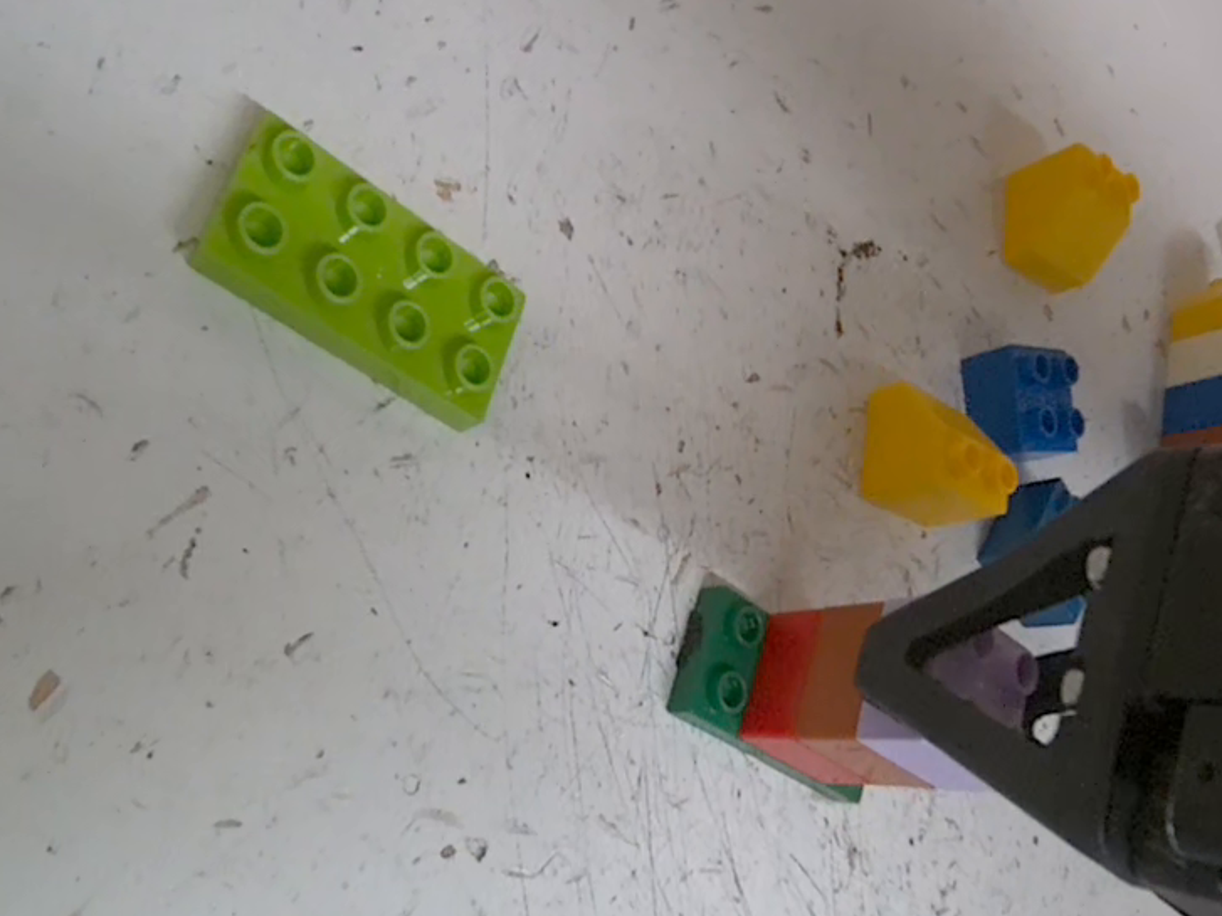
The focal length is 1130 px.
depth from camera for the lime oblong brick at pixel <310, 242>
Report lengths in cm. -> Approx. 21.9 centimeters
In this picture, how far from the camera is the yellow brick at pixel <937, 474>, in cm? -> Approx. 31.1 centimeters
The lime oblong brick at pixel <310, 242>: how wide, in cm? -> Approx. 3.3 centimeters
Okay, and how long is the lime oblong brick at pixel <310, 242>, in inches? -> Approx. 2.5 inches
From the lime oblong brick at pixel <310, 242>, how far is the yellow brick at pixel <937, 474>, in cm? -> Approx. 17.6 centimeters
